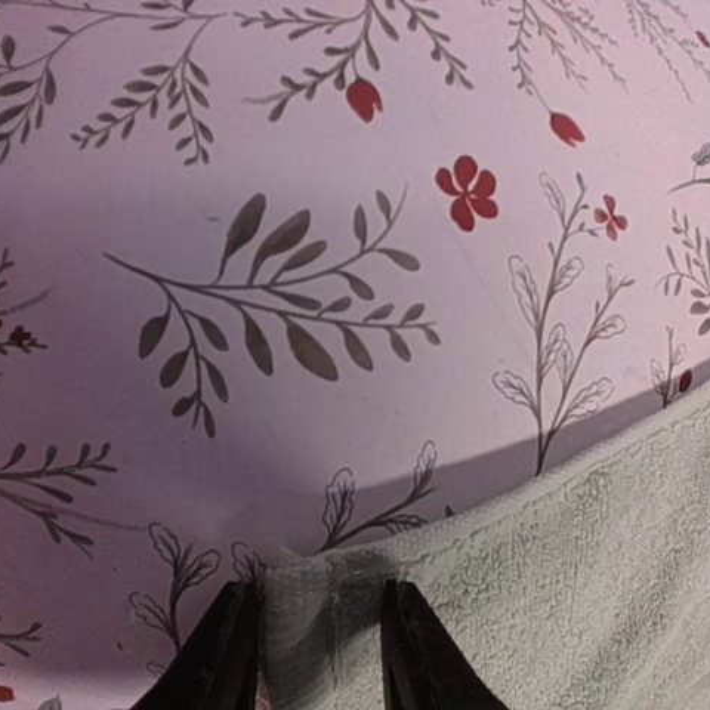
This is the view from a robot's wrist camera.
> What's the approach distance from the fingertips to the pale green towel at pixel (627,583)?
1.2 centimeters
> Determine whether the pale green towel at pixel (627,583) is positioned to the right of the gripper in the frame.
yes
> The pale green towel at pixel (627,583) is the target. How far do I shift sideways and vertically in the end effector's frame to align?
right 8.7 centimeters / down 2.3 centimeters
